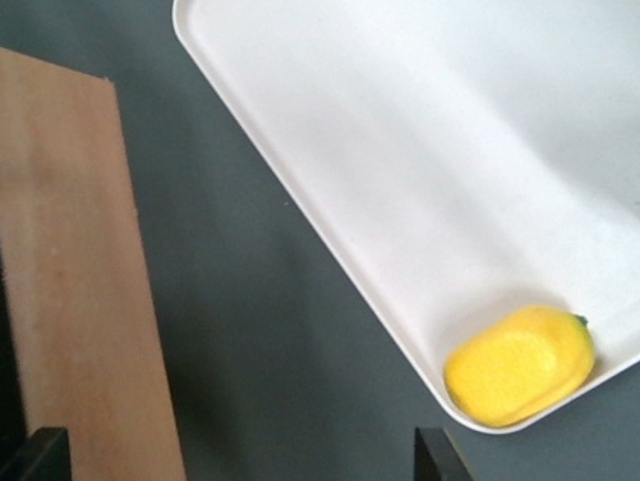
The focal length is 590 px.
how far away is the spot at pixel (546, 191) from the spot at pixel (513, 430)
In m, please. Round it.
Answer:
Just about 0.14 m.
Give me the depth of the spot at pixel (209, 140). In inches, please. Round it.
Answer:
It's 17 in away.
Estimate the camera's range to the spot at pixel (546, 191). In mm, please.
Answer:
It's 336 mm away.
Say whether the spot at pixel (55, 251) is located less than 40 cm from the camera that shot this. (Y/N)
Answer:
Y
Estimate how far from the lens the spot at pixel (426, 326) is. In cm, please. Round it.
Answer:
Around 37 cm.
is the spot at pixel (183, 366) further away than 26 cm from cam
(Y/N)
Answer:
Y
